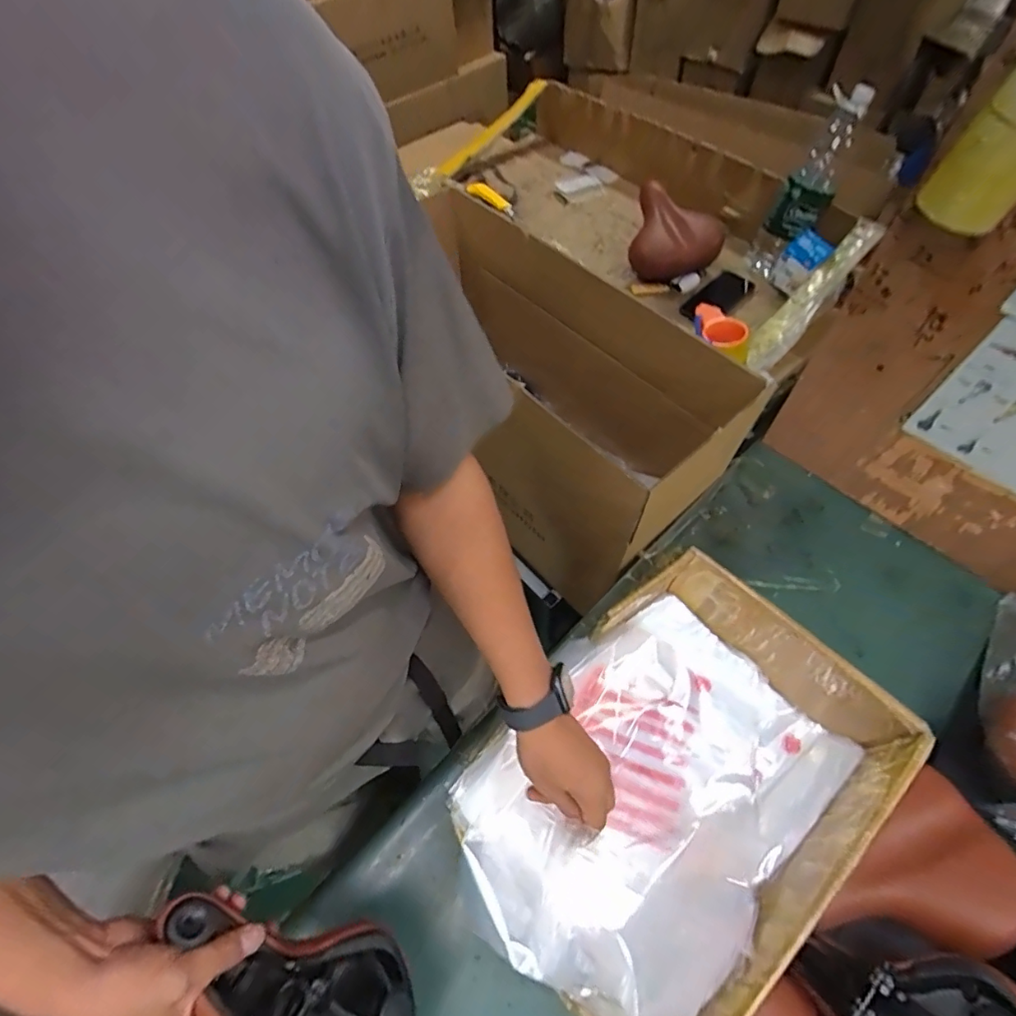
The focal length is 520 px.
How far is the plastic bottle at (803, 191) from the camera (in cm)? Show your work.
Endpoints: (867, 84), (761, 275)
Physical size ≈ 44.0 cm
Size in pixels = √((867 - 761)² + (275 - 84)²) = 218 px
Distance = focal length × physical size / size in pixels = 520 × 44.0 / 218 = 105.0 cm
